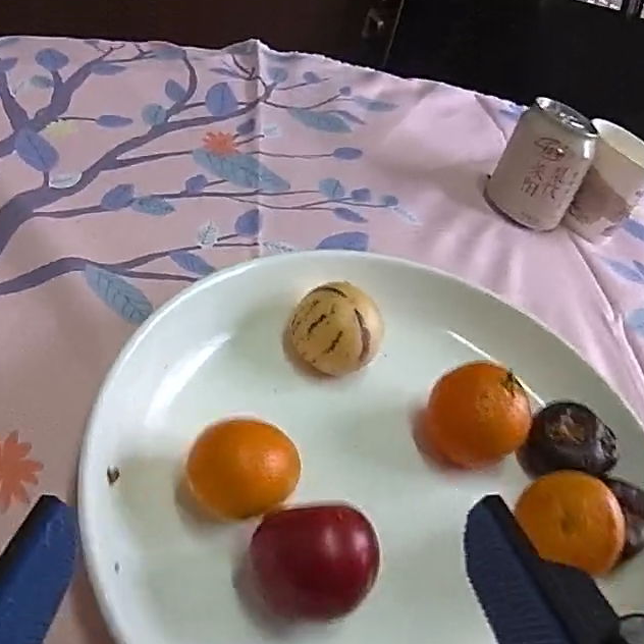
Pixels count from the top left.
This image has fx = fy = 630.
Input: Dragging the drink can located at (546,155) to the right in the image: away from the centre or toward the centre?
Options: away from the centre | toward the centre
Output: away from the centre
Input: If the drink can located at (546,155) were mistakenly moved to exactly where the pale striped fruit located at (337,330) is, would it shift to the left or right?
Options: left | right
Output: left
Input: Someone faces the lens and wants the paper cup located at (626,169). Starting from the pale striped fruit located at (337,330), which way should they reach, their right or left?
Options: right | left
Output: left
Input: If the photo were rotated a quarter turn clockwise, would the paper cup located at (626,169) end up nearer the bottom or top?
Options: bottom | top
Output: bottom
